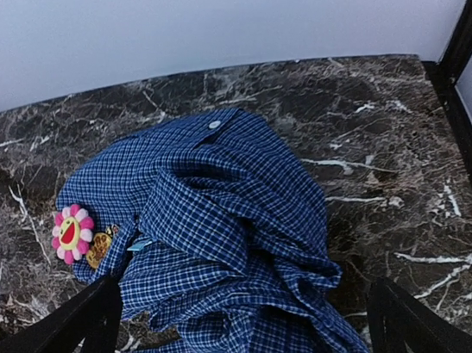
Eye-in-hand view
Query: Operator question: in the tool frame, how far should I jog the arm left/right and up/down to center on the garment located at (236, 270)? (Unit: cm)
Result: left: 0.6, down: 6.0
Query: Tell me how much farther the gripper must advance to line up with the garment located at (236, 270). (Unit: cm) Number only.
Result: 6.4
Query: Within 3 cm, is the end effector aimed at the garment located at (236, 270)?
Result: No.
